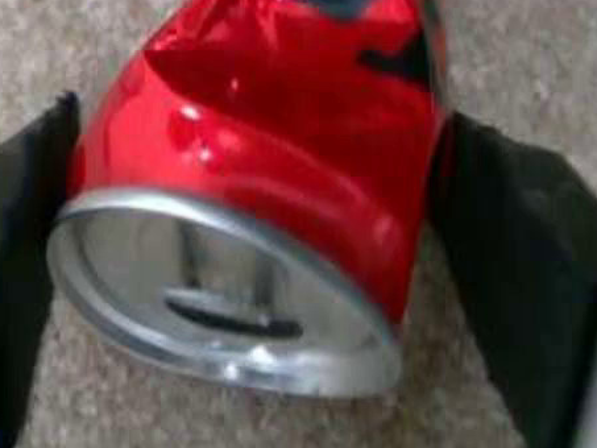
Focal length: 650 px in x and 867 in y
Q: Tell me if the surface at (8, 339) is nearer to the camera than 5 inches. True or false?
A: True
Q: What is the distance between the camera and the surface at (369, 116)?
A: Approximately 4.0 inches
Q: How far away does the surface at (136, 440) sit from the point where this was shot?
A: Approximately 4.6 inches
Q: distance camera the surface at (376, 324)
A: Approximately 3.9 inches
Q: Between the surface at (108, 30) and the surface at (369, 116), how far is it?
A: Approximately 2.2 inches
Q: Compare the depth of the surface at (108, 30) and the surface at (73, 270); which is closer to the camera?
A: The surface at (73, 270)
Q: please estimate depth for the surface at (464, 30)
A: Approximately 5.1 inches
